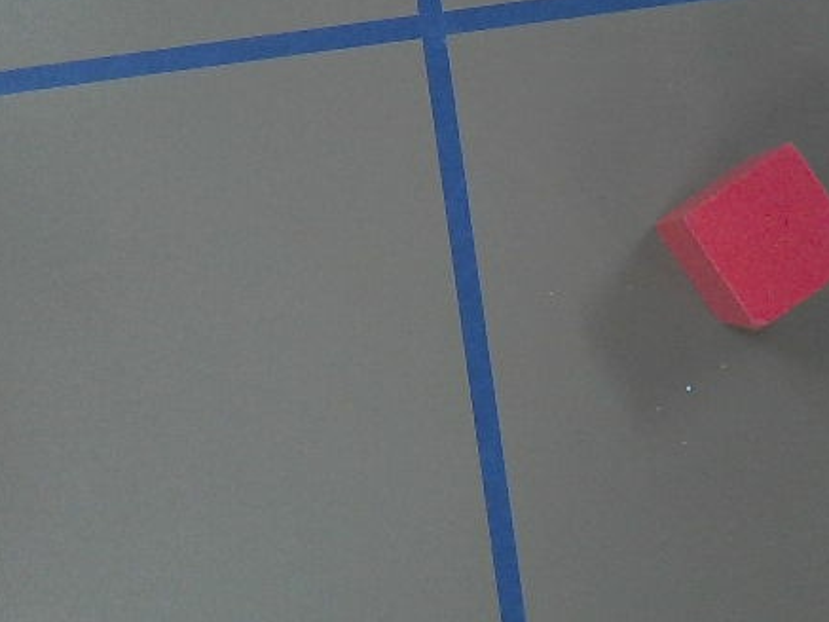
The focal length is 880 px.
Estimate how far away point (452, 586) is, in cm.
36.0
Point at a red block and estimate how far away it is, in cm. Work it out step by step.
Pixel: (759, 239)
Edges: (721, 179), (803, 300)
Apparent span = sqrt((803 - 721)**2 + (300 - 179)**2) = 146 px
Real span ~ 5.2 cm
Depth = focal length * real span / apparent span = 880 * 5.2 / 146 = 31.3 cm
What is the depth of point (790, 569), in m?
0.362
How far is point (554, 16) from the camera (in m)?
0.368
